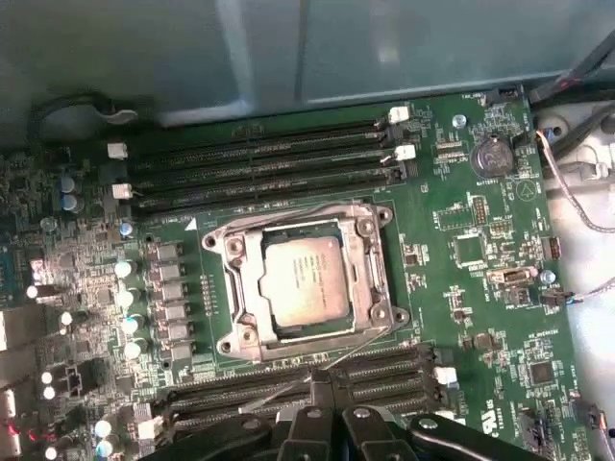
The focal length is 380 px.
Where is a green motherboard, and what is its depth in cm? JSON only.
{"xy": [440, 172], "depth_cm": 21.1}
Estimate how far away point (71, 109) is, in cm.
17.6
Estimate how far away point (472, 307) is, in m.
0.209
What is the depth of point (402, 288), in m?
0.206
